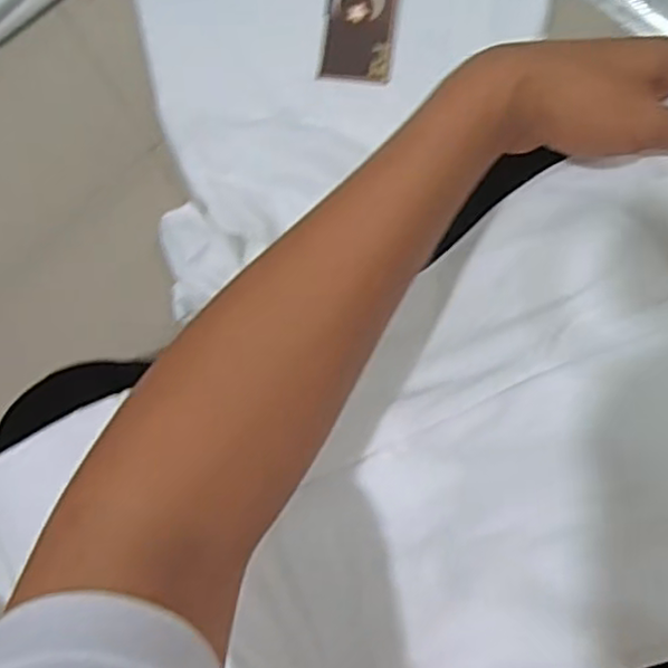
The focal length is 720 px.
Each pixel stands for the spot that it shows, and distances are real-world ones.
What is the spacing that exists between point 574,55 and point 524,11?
0.259 metres

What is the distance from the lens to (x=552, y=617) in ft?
1.227

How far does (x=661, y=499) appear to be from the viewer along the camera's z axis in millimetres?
350

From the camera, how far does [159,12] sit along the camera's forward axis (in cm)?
61.1

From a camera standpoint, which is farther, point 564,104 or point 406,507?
point 406,507

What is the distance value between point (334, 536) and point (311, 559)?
2.0 centimetres

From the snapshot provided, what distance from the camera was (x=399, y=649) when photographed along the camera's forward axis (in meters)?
0.413

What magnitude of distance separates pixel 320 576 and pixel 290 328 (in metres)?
0.198

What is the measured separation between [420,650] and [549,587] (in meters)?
0.081

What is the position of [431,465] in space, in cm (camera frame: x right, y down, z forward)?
(5.7, 7.2, 41.3)

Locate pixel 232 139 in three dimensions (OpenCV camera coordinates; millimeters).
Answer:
(-81, -164, 596)

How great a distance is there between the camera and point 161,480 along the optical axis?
0.282 meters

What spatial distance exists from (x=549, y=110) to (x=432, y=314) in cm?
15.9

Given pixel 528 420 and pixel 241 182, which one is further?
pixel 241 182

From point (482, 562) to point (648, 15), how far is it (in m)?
0.426

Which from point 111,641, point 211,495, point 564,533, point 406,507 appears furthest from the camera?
point 406,507

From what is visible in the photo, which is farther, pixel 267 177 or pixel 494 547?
pixel 267 177

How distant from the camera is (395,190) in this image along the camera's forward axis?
0.314 metres

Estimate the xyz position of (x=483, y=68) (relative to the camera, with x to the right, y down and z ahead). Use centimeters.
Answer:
(7.1, -12.6, 32.6)

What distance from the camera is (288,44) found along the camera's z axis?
0.599 m

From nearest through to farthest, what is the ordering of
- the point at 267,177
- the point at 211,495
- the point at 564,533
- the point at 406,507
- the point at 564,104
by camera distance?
the point at 211,495, the point at 564,104, the point at 564,533, the point at 406,507, the point at 267,177

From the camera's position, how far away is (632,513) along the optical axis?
0.353 metres

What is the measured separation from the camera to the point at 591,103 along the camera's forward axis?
32.9cm
